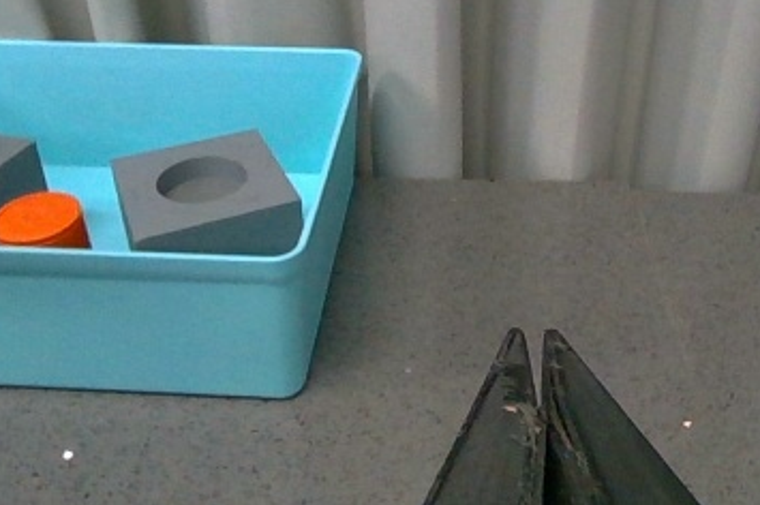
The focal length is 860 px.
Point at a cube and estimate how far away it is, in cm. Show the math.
Pixel: (213, 193)
Endpoints: (125, 221), (291, 186)
Apparent size = √((291 − 125)² + (221 − 186)²) = 170 px
Physical size ≈ 8.9 cm
Distance = focal length × physical size / apparent size = 860 × 8.9 / 170 = 45.0 cm
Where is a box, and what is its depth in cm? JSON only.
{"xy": [103, 315], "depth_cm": 41.7}
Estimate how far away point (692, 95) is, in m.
0.630
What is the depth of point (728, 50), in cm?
59.1
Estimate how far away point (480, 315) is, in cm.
51.0
